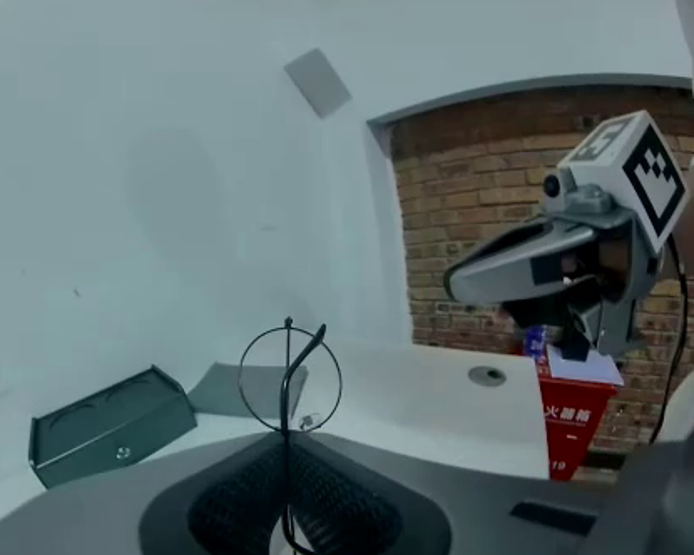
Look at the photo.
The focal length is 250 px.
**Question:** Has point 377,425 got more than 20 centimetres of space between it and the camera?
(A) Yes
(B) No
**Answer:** (A)

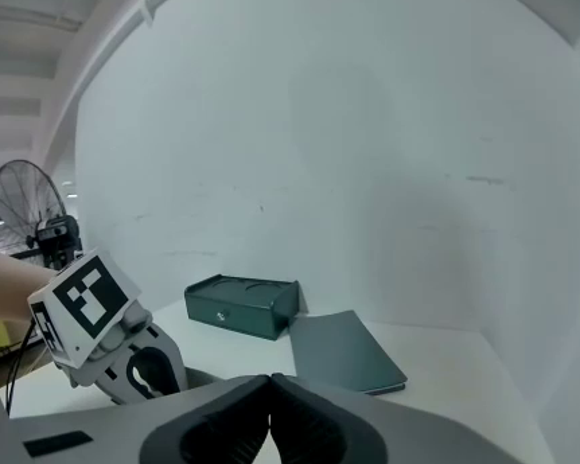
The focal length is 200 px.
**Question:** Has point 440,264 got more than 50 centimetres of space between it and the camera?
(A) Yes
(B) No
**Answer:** (B)

